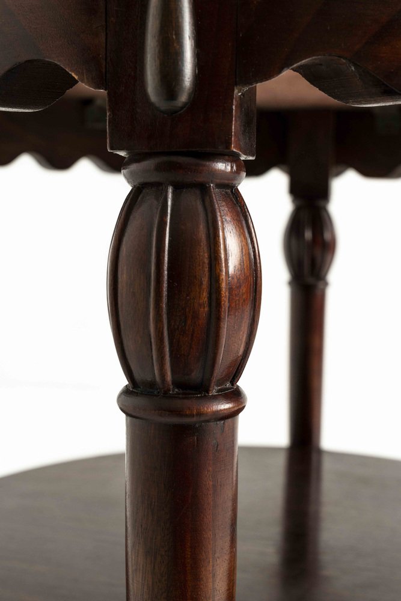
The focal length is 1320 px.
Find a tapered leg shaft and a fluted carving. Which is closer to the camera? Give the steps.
Tapered leg shaft: pixel (308, 267), depth ≈ 102.8 cm
Fluted carving: pixel (184, 276), depth ≈ 58.2 cm
Compare the depths: 58.2 < 102.8
Closer to the camera: fluted carving
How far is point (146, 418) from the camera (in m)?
0.60
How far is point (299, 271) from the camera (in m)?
1.03
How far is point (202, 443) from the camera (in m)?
0.60
